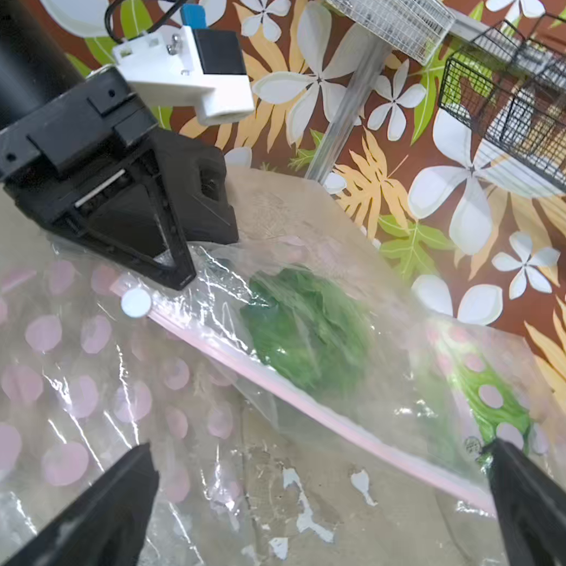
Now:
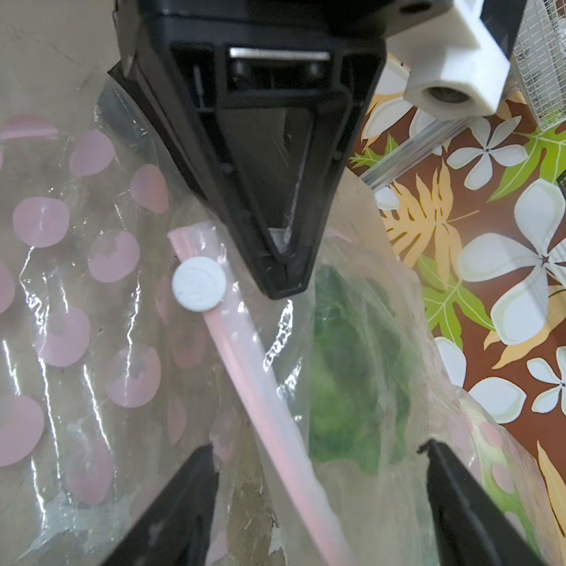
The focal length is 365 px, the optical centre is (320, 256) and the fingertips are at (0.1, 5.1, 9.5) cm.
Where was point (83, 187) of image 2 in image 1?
[63, 299]
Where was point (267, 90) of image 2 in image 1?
[109, 199]
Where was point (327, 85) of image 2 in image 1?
[134, 179]
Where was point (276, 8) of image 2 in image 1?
[83, 172]
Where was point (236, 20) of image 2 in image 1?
[69, 191]
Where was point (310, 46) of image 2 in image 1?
[111, 174]
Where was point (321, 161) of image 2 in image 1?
[160, 210]
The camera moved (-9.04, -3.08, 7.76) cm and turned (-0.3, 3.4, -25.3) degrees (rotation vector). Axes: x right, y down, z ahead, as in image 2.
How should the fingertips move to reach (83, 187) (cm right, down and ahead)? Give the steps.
Match in image 1: (63, 299)
Lens distortion: small
With the camera's turn undone = (63, 299) rotated by (0.3, -3.4, 25.3) degrees = (37, 175)
Disparity in x = 37 - 83 = -46 px
Pixels from centre = 37 - 320 = -283 px
Depth = (focal length * move right - pixels from centre * move ahead) / disparity = (365 * (-9.04) - (-283) * 7.76) / (-46) = (-3299.6 - (-2196.08)) / (-46) = -1103.52 / (-46) = 24.0 cm
Right of the camera ≈ -15.7 cm
Down from the camera ≈ -4.3 cm
Offset = (right, down, depth) - fingertips = (-15.7, -4.3, 24.0) - (0.1, 5.1, 9.5) = (-15.8, -9.4, 14.5) cm
Is that point where the fingertips would close? no
